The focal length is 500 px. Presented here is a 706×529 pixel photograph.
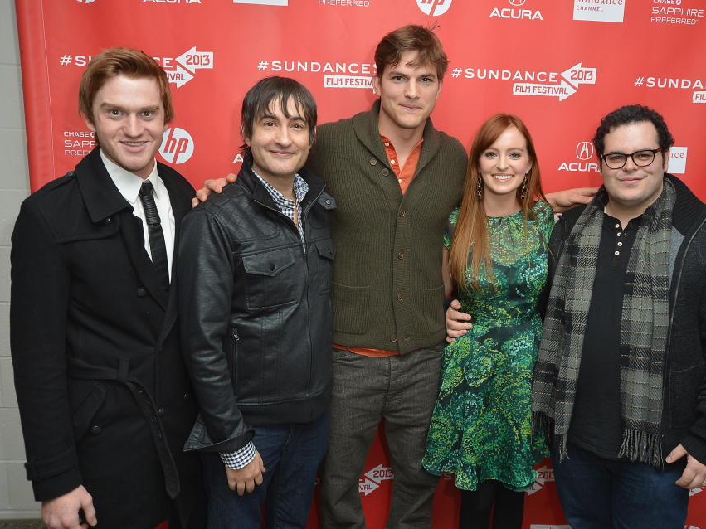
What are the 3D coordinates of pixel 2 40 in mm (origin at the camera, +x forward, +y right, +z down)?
(2118, -1450, -931)

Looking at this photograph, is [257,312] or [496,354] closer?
[257,312]

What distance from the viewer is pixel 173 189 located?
1570 millimetres

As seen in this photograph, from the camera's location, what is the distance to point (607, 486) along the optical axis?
5.51 feet

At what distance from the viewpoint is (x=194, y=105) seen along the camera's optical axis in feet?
6.93

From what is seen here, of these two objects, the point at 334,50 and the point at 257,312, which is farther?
the point at 334,50

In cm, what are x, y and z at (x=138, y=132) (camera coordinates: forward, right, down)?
(137, -58, -36)

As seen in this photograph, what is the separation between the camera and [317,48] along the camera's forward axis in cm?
209

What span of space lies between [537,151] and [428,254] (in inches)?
32.1

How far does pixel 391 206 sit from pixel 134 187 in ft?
2.69

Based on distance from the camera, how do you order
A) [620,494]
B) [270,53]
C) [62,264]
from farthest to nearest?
[270,53]
[620,494]
[62,264]

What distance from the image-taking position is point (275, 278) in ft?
4.85

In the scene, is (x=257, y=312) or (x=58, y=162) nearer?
(x=257, y=312)

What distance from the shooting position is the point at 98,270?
1.31m

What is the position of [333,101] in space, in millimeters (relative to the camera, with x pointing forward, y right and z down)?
(2151, -81, -702)

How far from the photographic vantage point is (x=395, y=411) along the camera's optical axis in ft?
6.25

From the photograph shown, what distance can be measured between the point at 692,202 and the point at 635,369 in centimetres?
56

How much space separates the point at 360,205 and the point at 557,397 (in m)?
0.93

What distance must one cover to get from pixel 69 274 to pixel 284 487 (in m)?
0.96

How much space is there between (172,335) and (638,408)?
1.41m

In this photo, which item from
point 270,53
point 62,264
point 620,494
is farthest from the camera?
point 270,53

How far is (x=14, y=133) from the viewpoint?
2184mm

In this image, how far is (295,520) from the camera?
1724mm
